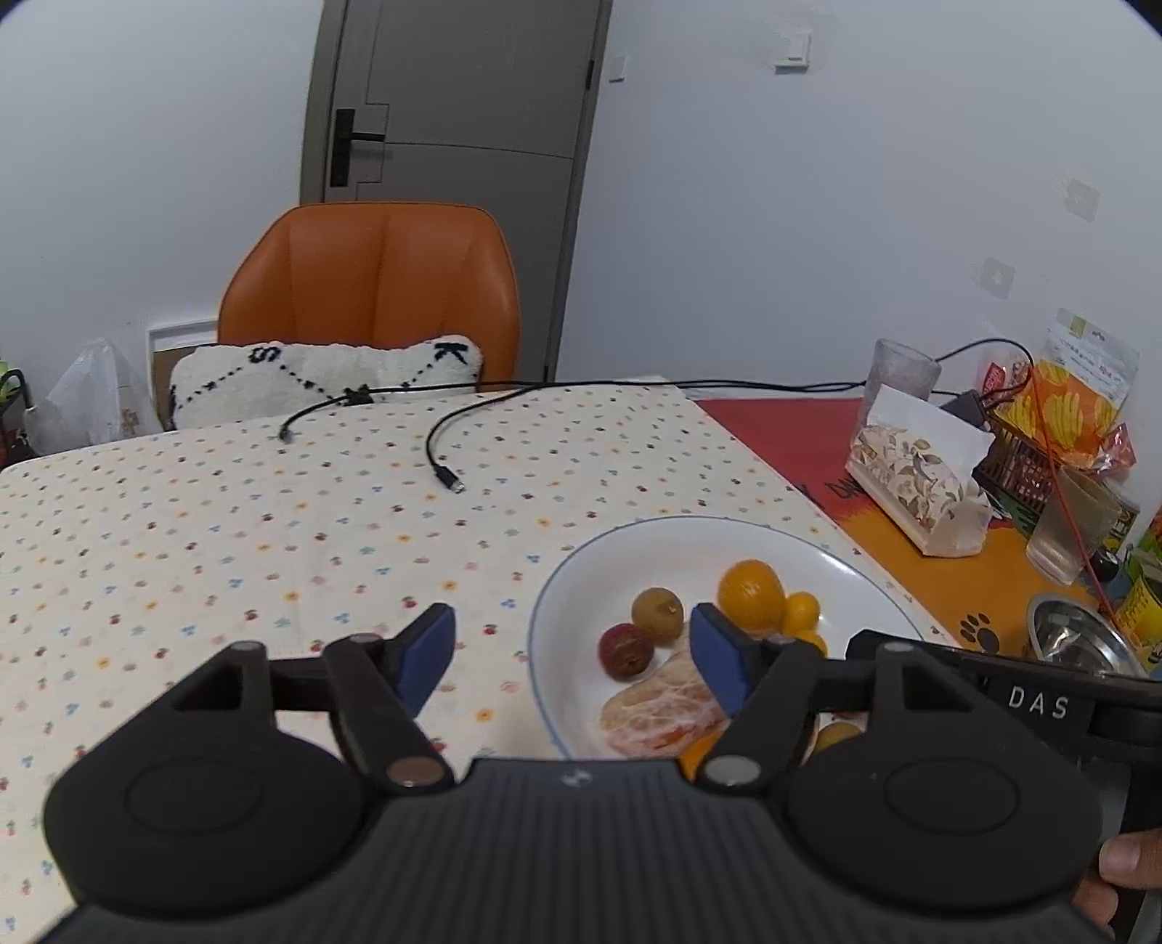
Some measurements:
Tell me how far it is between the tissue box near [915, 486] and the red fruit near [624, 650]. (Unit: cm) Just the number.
31.5
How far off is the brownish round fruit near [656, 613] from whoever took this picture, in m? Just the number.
0.251
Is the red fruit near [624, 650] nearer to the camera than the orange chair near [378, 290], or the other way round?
red fruit
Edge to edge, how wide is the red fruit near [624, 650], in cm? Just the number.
2.6
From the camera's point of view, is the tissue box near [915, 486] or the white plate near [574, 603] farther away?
tissue box
